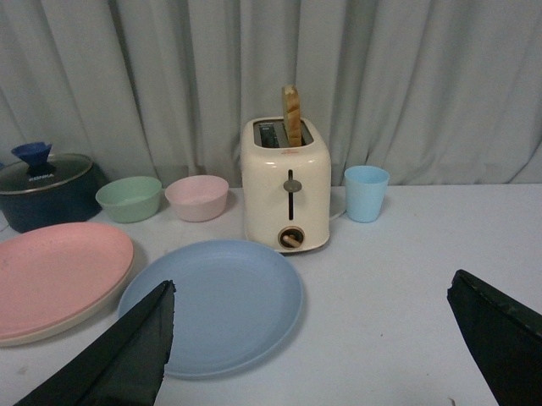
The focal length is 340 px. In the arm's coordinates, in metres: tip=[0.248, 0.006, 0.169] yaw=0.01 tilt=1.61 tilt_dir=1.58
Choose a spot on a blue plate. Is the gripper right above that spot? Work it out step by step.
Blue plate: at (217, 303)
Spot straight below the gripper: below the picture
Gap right in the picture ≈ -0.086 m
Gap up in the picture ≈ 0.252 m
Picture right, in the arm's axes = (cos(yaw), sin(yaw)) = (cos(0.01), sin(0.01)) = (1.000, 0.010)
Picture up, in the arm's axes = (-sin(yaw), cos(yaw)) = (-0.010, 1.000)
Move = gap right · picture right + gap up · picture up = -0.086 · (1.000, 0.010) + 0.252 · (-0.010, 1.000) = (-0.089, 0.251) m
New position = tip + move = (0.248, 0.006) + (-0.089, 0.251) = (0.159, 0.257) m
Distance to move = √((-0.089)² + 0.251²) = 0.266 m
Lined up (within 0.02 m)? 0.266 ≥ 0.02, so no
